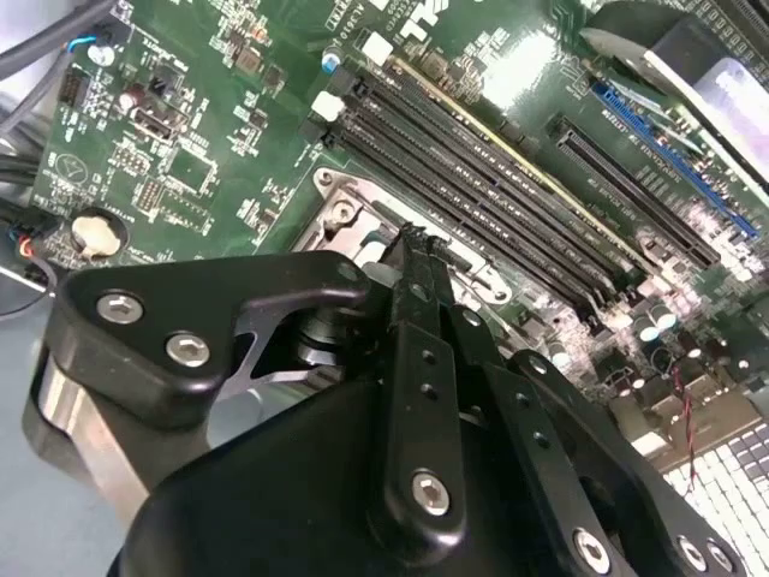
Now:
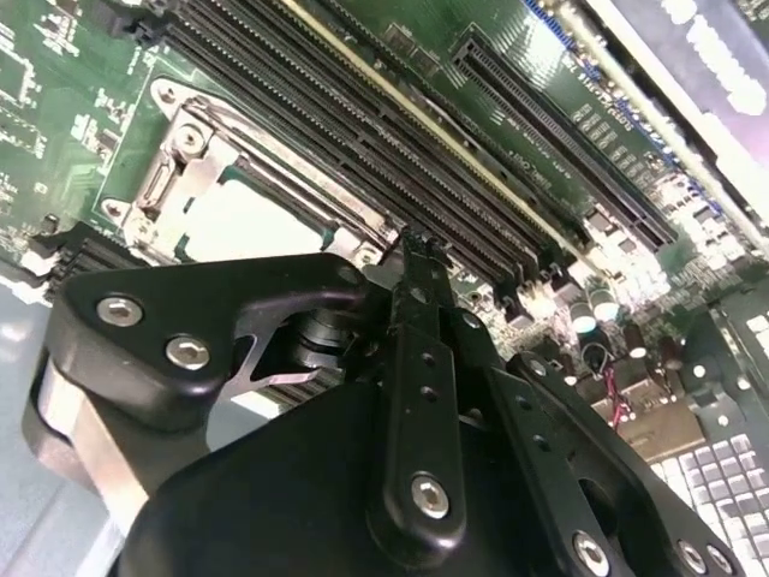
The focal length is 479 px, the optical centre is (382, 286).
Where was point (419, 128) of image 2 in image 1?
[523, 191]
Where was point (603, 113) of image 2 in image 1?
[659, 171]
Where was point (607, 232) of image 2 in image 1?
[663, 259]
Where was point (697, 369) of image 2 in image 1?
[741, 363]
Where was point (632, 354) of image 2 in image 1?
[690, 354]
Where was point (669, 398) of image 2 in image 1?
[723, 389]
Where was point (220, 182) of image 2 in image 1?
[362, 244]
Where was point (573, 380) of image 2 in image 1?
[641, 382]
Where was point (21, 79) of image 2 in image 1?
[205, 176]
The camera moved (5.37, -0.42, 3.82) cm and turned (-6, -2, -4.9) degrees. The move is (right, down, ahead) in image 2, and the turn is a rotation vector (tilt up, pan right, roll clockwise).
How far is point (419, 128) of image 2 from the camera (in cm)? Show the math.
In image 1: (523, 191)
Lens distortion: small
Without the rotation = (523, 191) rotated by (6, 2, 4.9) degrees = (555, 150)
Disparity in x = 555 - 419 = 136 px
Pixels from centre = 555 - 382 = 173 px
Depth = (focal length * move right - pixels from centre * move ahead) / disparity = (479 * 5.37 - 173 * 3.82) / 136 = (2572.23 - 660.86) / 136 = 1911.37 / 136 = 14.1 cm
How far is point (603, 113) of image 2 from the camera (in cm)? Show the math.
In image 1: (659, 171)
Lens distortion: small
Without the rotation = (659, 171) rotated by (6, 2, 4.9) degrees = (702, 140)
Disparity in x = 702 - 603 = 99 px
Pixels from centre = 702 - 382 = 320 px
Depth = (focal length * move right - pixels from centre * move ahead) / disparity = (479 * 5.37 - 320 * 3.82) / 99 = (2572.23 - 1222.4) / 99 = 1349.83 / 99 = 13.6 cm
